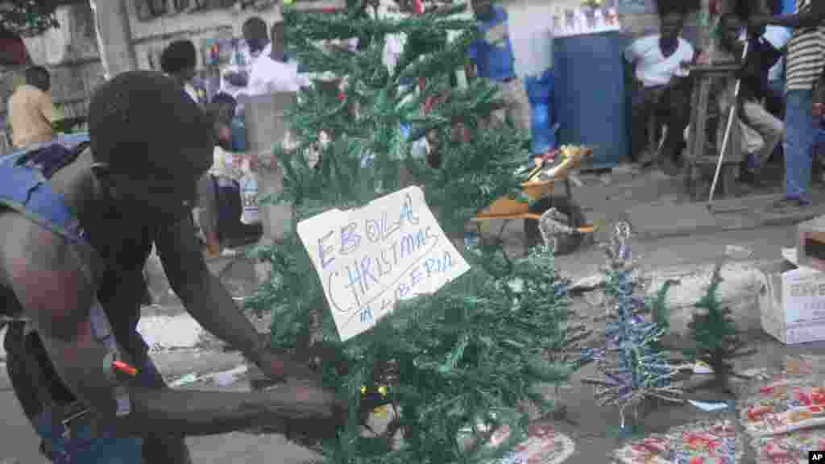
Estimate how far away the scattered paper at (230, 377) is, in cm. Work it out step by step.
Edge pixels: (214, 380), (247, 369)
Real size: about 19.8 cm
Size in the image = sqrt((247 - 214)^2 + (380 - 369)^2) = 35 px
Focal length: about 850 px
Distance = focal length * real size / size in the image = 850 * 19.8 / 35 = 480.9 cm
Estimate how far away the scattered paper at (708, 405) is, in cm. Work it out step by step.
Edge pixels: (691, 404), (729, 405)
Real size: about 16.6 cm
Size in the image = sqrt((729 - 691)^2 + (405 - 404)^2) = 38 px
Distance = focal length * real size / size in the image = 850 * 16.6 / 38 = 371.3 cm
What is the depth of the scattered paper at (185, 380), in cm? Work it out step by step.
Edge pixels: (169, 385), (196, 375)
Real size: about 16.7 cm
Size in the image = sqrt((196 - 169)^2 + (385 - 375)^2) = 29 px
Distance = focal length * real size / size in the image = 850 * 16.7 / 29 = 489.5 cm
